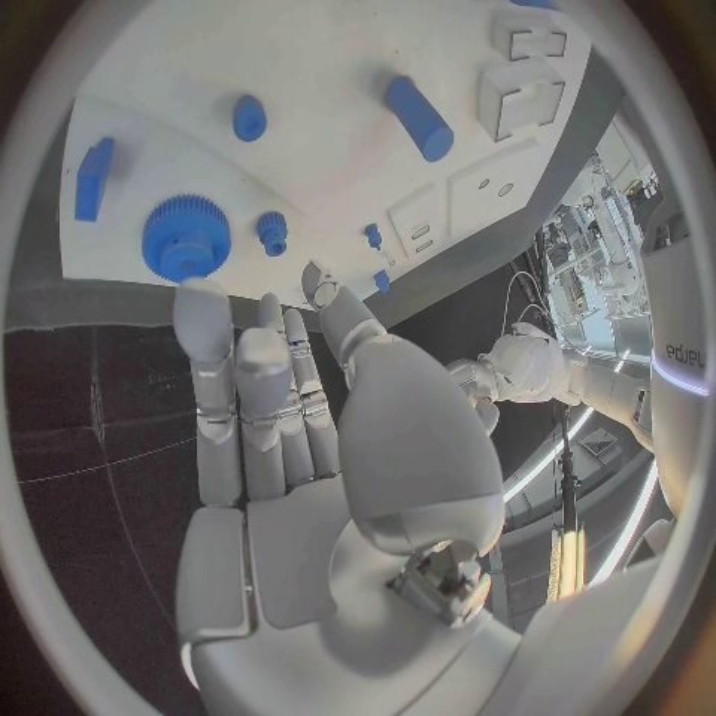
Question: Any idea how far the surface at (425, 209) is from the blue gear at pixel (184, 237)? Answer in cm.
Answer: 20.9

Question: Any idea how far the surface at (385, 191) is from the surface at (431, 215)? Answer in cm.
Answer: 7.3

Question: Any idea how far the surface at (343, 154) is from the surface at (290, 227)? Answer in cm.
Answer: 6.9

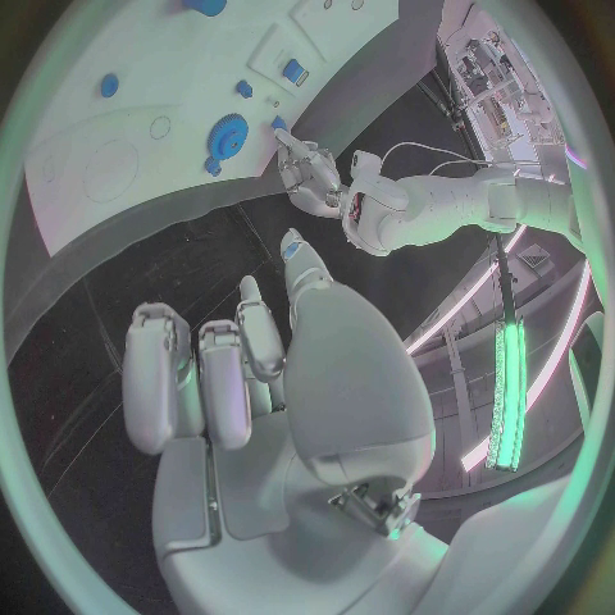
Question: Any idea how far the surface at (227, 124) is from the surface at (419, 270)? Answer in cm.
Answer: 118.2

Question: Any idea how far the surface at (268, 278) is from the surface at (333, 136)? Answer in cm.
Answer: 65.1

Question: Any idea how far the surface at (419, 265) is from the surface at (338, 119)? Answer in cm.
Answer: 91.8

